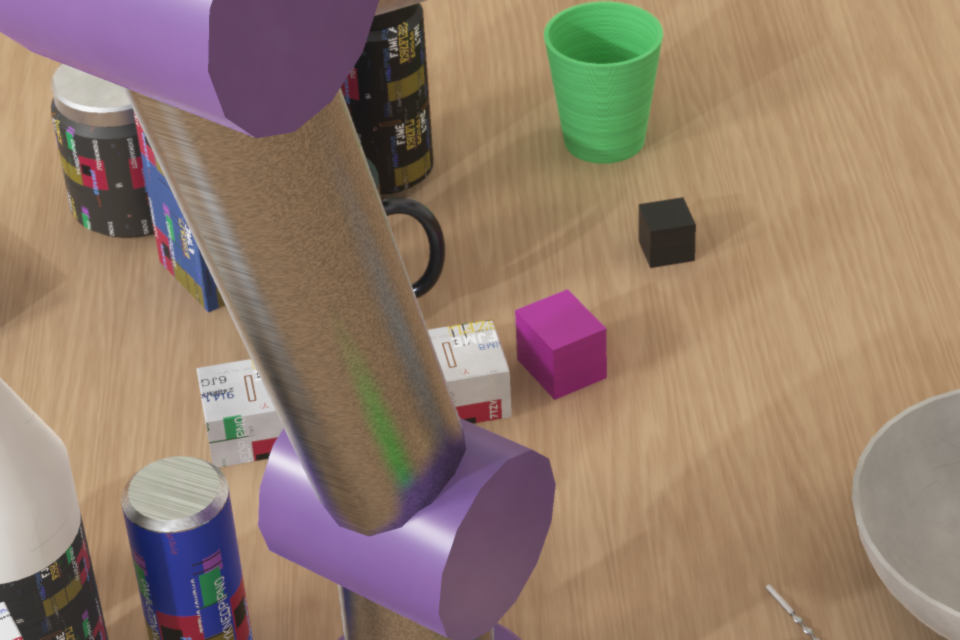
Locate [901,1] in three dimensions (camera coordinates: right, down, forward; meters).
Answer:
(0.312, -0.236, 1.668)

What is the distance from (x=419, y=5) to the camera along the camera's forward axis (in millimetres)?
1454

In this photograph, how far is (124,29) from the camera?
73.1 centimetres

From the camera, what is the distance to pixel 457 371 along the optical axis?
1.31 metres

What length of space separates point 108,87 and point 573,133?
12.28 inches

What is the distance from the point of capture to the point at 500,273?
1.44 meters

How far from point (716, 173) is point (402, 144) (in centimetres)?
21.3

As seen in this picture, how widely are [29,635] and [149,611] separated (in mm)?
87

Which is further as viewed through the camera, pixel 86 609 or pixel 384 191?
pixel 384 191

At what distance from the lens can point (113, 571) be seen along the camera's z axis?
1253mm

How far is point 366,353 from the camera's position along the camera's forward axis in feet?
2.95

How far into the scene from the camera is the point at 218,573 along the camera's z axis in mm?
1121

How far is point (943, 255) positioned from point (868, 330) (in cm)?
9.1

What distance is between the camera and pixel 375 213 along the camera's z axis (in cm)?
86.9

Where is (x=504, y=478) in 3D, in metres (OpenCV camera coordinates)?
(0.011, 0.071, 1.003)

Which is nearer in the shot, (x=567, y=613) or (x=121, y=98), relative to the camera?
(x=567, y=613)
